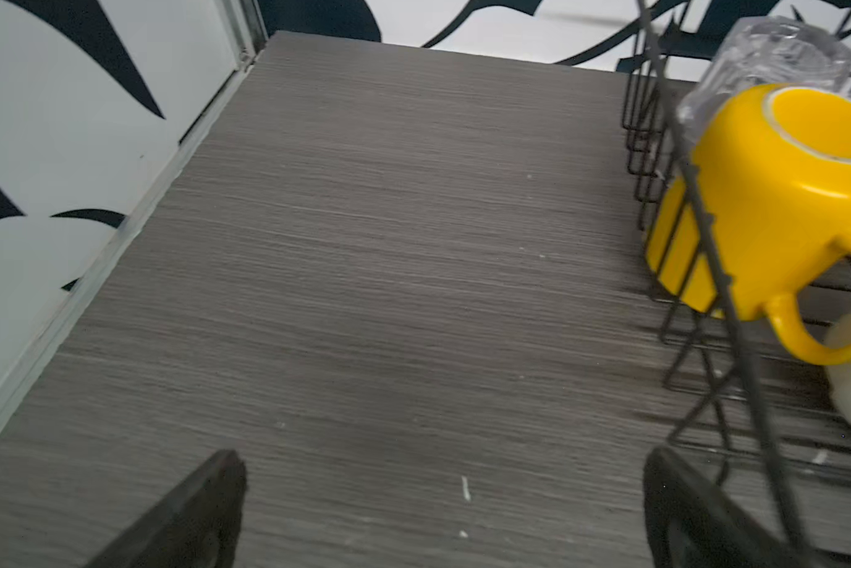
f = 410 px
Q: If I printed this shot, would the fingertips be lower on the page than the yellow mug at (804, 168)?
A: Yes.
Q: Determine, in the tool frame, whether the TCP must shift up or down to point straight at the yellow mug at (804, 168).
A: Move up.
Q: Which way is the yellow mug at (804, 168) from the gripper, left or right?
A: My answer: right.
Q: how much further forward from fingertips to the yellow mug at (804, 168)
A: About 0.094 m, forward only.
